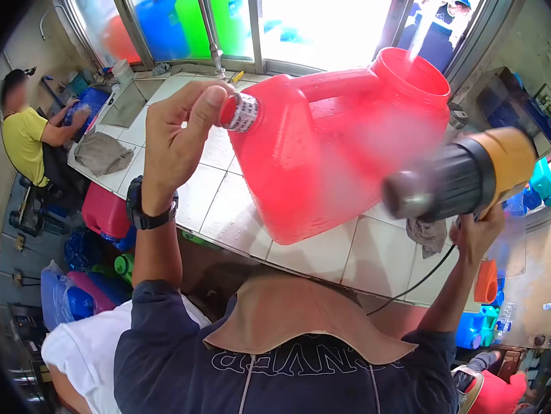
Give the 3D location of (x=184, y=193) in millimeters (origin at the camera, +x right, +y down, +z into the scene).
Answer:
(-275, -40, 594)

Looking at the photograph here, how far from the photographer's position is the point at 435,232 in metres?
0.499

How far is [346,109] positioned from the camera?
199 millimetres

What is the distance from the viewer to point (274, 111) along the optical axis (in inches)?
7.19

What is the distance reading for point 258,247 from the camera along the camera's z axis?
53.9cm

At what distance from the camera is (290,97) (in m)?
0.178

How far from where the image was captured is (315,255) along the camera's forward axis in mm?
527

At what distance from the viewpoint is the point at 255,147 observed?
0.665ft

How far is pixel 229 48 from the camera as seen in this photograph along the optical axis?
28.59 inches

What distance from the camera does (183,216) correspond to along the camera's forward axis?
22.94 inches

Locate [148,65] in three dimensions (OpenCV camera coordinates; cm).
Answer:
(-71.8, -76.7, 81.0)

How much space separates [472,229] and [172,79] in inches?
46.24

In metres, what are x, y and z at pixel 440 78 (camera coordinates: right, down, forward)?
(0.231, -0.184, 0.189)
